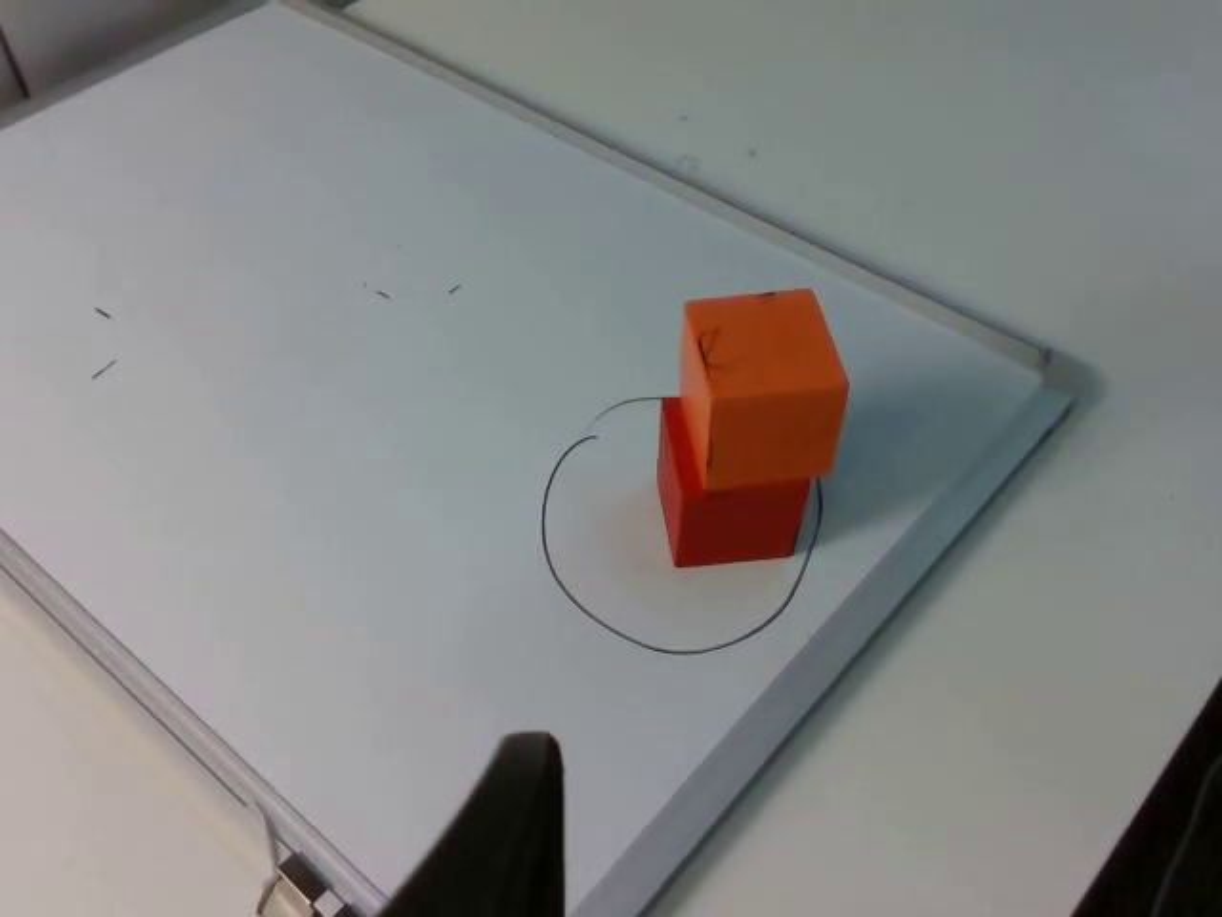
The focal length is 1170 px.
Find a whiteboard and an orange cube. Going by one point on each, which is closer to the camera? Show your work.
Whiteboard: pixel (325, 300), depth ≈ 59.1 cm
Orange cube: pixel (760, 373), depth ≈ 41.5 cm
Depths: 41.5 < 59.1
Closer to the camera: orange cube
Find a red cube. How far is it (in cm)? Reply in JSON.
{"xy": [745, 524], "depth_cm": 46.6}
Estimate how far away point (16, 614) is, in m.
0.47
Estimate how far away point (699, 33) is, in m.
0.78
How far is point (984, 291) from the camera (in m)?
0.60
